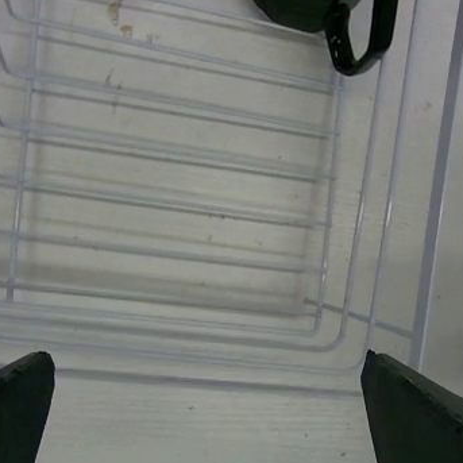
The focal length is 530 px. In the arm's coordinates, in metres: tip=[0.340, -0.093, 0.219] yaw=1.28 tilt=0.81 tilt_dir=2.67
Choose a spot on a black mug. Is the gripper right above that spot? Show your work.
Black mug: pixel (309, 3)
Where the gripper would land: (156, 325)
Gap right in the image ≈ 0.083 m
Gap up in the image ≈ 0.192 m
Image right, in the arm's axes = (cos(yaw), sin(yaw)) = (cos(1.28), sin(1.28)) = (0.287, 0.958)
Image up, in the arm's axes = (-sin(yaw), cos(yaw)) = (-0.958, 0.287)
Move = gap right · image right + gap up · image up = 0.083 · (0.287, 0.958) + 0.192 · (-0.958, 0.287) = (-0.160, 0.135) m
New position = tip + move = (0.340, -0.093) + (-0.160, 0.135) = (0.180, 0.042) m
Length of the move = √((-0.160)² + 0.135²) = 0.209 m
Lined up (within 0.02 m)? 0.209 ≥ 0.02, so no
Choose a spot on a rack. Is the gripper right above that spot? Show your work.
Rack: pixel (132, 184)
Where the gripper would land: (156, 325)
Gap right in the image ≈ -0.016 m
Gap up in the image ≈ 0.091 m
Image right, in the arm's axes = (cos(yaw), sin(yaw)) = (cos(1.28), sin(1.28)) = (0.287, 0.958)
Image up, in the arm's axes = (-sin(yaw), cos(yaw)) = (-0.958, 0.287)
Move = gap right · image right + gap up · image up = -0.016 · (0.287, 0.958) + 0.091 · (-0.958, 0.287) = (-0.092, 0.011) m
New position = tip + move = (0.340, -0.093) + (-0.092, 0.011) = (0.248, -0.082) m
Length of the move = √((-0.092)² + 0.011²) = 0.093 m
Lined up (within 0.02 m)? 0.093 ≥ 0.02, so no
